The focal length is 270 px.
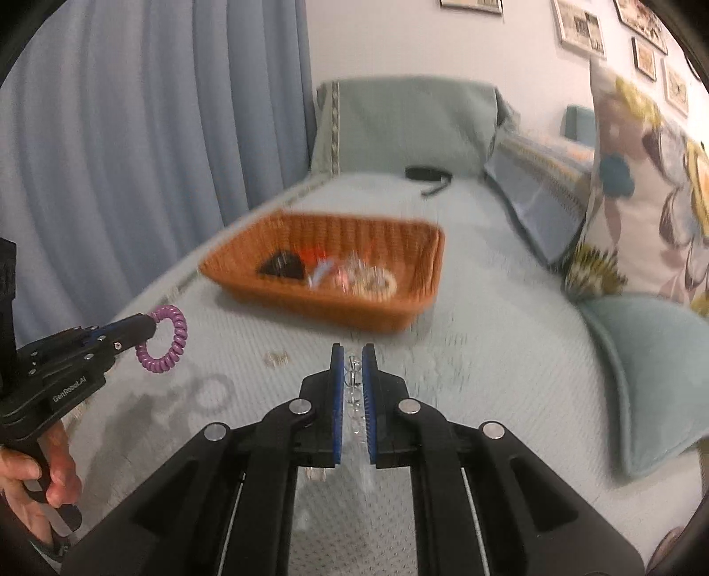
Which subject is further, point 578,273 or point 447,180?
point 447,180

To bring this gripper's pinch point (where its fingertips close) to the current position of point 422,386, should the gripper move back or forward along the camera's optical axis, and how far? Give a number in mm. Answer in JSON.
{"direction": "forward", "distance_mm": 102}

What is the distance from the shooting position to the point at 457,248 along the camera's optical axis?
0.445 metres

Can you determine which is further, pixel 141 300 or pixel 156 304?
pixel 141 300

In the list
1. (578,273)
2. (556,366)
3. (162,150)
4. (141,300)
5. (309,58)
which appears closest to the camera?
(556,366)

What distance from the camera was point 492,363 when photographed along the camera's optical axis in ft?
0.805

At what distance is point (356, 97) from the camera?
96.5 centimetres

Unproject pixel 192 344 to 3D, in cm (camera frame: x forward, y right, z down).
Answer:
(28.9, -19.9, 7.0)

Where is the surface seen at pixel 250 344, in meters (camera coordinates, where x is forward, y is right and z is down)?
(0.286, -0.116, 0.063)

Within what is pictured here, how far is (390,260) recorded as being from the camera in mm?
388

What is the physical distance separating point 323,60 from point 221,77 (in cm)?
70.6

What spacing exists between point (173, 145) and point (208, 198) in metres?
0.191

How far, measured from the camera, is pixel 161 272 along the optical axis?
0.549 m

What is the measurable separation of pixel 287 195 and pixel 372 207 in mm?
356

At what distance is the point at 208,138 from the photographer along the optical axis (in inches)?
24.60

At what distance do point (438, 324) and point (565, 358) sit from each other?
0.548ft

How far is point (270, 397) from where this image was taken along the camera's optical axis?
230 millimetres

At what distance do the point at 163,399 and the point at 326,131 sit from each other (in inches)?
45.61

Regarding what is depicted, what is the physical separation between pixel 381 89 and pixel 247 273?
1011mm

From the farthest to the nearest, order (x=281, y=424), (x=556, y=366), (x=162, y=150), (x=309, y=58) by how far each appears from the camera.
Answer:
(x=309, y=58) > (x=162, y=150) > (x=556, y=366) > (x=281, y=424)

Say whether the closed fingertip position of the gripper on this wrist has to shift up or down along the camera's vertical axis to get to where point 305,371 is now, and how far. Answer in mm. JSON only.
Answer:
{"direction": "down", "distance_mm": 45}

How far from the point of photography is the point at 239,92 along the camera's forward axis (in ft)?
2.134

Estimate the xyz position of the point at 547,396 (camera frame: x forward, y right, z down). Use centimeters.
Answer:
(20.5, 19.1, 10.8)

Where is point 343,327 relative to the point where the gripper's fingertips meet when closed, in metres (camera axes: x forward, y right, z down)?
(0.170, -0.013, 0.007)

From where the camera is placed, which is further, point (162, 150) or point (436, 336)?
point (162, 150)

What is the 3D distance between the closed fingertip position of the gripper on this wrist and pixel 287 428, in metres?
0.064

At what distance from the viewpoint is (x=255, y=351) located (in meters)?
0.278
